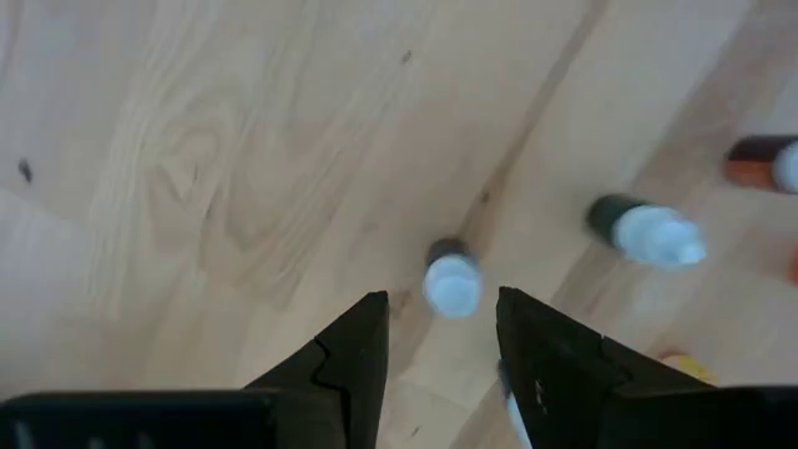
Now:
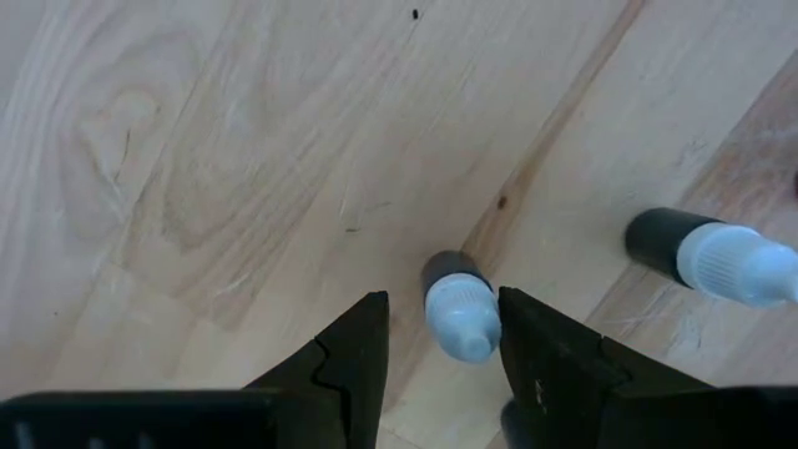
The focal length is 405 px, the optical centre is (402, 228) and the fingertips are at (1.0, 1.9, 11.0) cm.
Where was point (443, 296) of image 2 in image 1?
[439, 272]
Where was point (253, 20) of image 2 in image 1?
[283, 73]
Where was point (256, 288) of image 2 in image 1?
[299, 275]
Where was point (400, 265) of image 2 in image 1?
[408, 250]
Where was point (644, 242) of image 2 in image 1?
[598, 223]
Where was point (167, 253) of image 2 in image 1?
[229, 253]
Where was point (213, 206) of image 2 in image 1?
[262, 215]
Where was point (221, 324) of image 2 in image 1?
[274, 305]
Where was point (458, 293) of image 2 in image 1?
[451, 272]
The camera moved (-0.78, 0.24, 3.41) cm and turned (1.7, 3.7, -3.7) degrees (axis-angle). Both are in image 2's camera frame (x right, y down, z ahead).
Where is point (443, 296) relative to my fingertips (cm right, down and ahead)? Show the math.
Same point in image 1: (439, 272)
Lens distortion: small
With the camera's turn undone = (439, 272) rotated by (-1.7, -3.7, 3.7) degrees = (410, 285)
Disparity in x = 410 - 443 = -33 px
Pixels from centre = 410 - 402 = 8 px
Depth = (focal length * move right - pixels from centre * move ahead) / disparity = (405 * (-0.78) - 8 * 3.41) / (-33) = (-315.9 - 27.28) / (-33) = -343.18 / (-33) = 10.4 cm
Right of the camera = (x - centre x) * depth / focal length = (443 - 402) * 10.4 / 405 = 1.1 cm
Down from the camera = (y - centre y) * depth / focal length = (296 - 228) * 10.4 / 405 = 1.7 cm
From the fingertips = (right, down, depth) - fingertips = (1.1, 1.7, 10.4) - (1.0, 1.9, 11.0) = (0.1, -0.2, -0.6) cm
Between the fingers? yes
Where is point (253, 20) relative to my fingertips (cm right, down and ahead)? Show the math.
Same point in image 1: (283, 73)
Lens distortion: small
With the camera's turn undone = (283, 73) rotated by (-1.7, -3.7, 3.7) degrees = (266, 75)
Disparity in y = 75 - 20 = 55 px
Pixels from centre = 75 - 228 = -153 px
Depth = (focal length * move down - pixels from centre * move ahead) / disparity = (405 * 0.24 - (-153) * 3.41) / 55 = (97.2 - (-521.73)) / 55 = 618.93 / 55 = 11.3 cm
Right of the camera = (x - centre x) * depth / focal length = (253 - 402) * 11.3 / 405 = -4.2 cm
Down from the camera = (y - centre y) * depth / focal length = (20 - 228) * 11.3 / 405 = -5.8 cm
From the fingertips = (right, down, depth) - fingertips = (-4.2, -5.8, 11.3) - (1.0, 1.9, 11.0) = (-5.2, -7.7, 0.3) cm
Between the fingers? no
